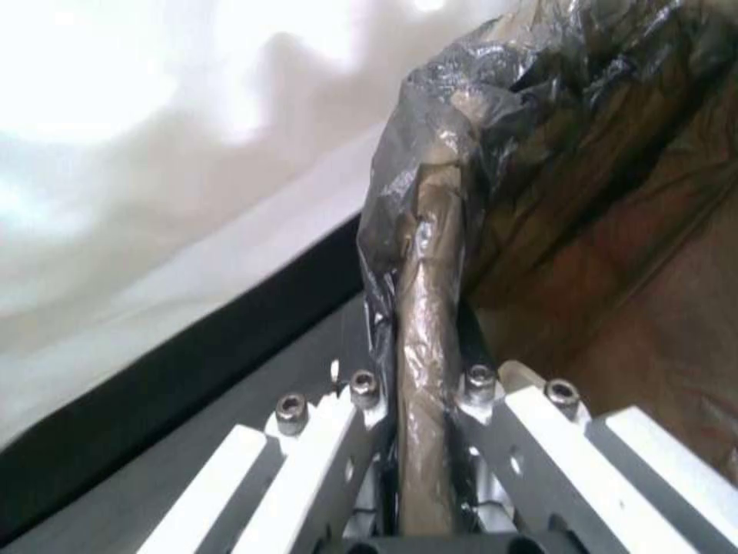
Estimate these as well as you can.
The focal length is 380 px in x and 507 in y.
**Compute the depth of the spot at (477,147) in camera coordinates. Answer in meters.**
0.115

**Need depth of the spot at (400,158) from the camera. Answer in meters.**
0.116

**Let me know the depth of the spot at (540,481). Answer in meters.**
0.076

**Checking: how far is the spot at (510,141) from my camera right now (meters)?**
0.122

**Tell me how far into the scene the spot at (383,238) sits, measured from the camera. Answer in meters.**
0.117

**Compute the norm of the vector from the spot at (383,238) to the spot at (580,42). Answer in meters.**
0.083

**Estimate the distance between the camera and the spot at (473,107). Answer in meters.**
0.116

